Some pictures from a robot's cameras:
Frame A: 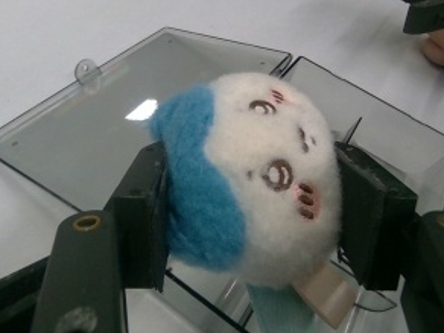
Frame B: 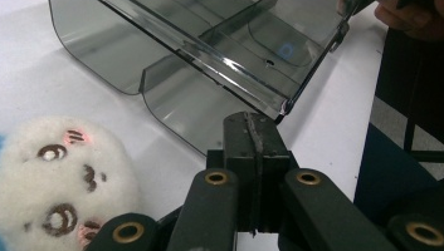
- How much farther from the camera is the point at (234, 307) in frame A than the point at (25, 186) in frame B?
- 10.4 centimetres
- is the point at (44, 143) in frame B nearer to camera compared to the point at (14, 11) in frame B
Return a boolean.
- true
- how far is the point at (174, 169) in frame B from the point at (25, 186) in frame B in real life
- ~6.4 centimetres
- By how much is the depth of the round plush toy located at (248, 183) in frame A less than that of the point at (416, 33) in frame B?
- 22.8 centimetres
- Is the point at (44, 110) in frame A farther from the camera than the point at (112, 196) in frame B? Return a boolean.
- true
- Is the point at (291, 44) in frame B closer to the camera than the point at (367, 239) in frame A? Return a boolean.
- false
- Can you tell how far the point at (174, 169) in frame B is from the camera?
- ~12.7 centimetres
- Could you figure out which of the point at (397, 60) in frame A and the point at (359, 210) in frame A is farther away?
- the point at (397, 60) in frame A
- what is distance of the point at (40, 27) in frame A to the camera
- ~27.3 centimetres
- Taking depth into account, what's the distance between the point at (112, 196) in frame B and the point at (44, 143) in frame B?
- ~2.7 centimetres
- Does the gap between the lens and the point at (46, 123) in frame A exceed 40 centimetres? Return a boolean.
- false
